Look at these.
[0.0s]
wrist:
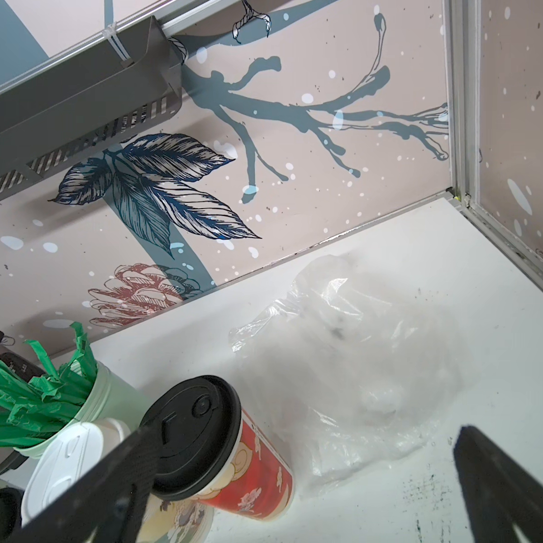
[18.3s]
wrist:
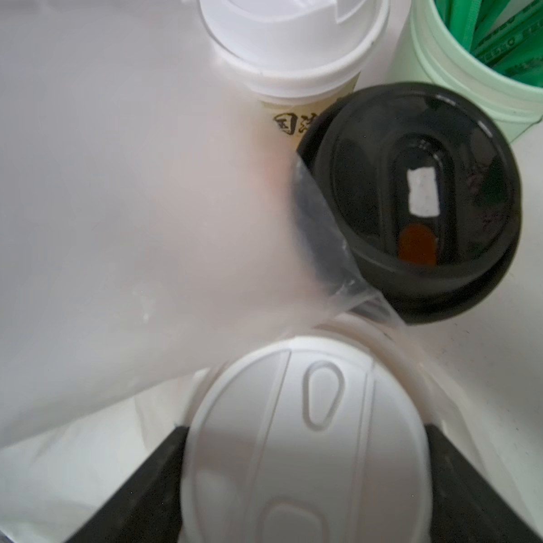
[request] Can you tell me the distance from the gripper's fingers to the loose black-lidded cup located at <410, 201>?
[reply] 8.0 cm
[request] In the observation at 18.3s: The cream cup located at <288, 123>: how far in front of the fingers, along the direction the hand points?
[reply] 10.4 cm
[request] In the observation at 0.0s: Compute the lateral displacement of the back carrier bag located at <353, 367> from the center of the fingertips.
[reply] Right 6.5 cm
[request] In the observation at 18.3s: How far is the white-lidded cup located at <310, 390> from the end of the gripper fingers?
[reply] 2.2 cm
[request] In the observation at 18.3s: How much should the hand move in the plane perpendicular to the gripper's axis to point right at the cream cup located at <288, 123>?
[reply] Left 1.0 cm, up 8.0 cm
